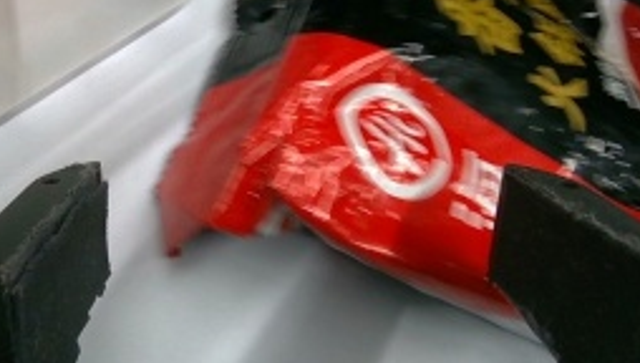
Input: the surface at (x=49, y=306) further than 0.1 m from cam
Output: no
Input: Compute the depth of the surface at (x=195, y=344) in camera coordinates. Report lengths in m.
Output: 0.112 m
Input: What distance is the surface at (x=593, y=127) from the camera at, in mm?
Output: 152 mm
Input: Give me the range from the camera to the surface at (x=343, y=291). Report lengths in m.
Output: 0.132 m
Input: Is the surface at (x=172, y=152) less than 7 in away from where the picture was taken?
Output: yes
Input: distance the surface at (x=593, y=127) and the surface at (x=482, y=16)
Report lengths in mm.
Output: 42 mm
